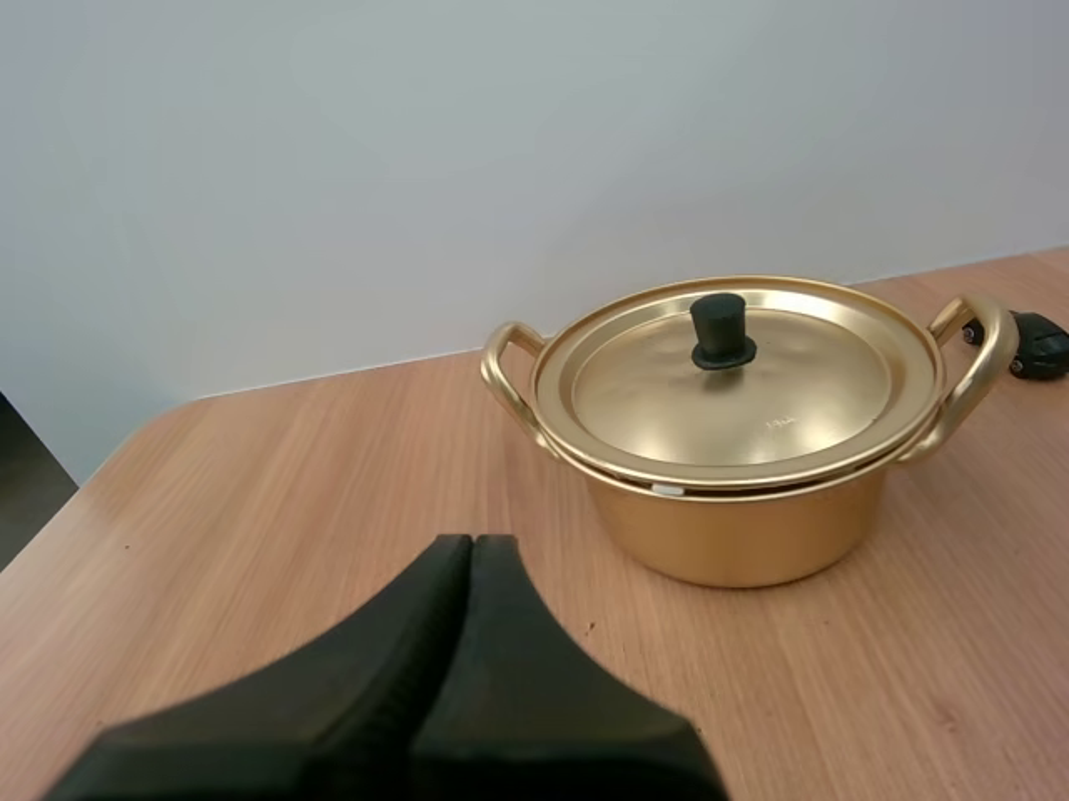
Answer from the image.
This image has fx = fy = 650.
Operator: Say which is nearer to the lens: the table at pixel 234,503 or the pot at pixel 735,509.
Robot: I'd say the pot.
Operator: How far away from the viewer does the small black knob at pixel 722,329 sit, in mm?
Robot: I'd estimate 267 mm.
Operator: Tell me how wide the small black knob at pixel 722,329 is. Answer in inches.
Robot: Close to 0.8 in.
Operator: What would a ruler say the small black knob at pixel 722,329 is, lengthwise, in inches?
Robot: It's 1.3 in long.
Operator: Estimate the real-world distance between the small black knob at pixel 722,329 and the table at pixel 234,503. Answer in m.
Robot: That's roughly 0.300 m.
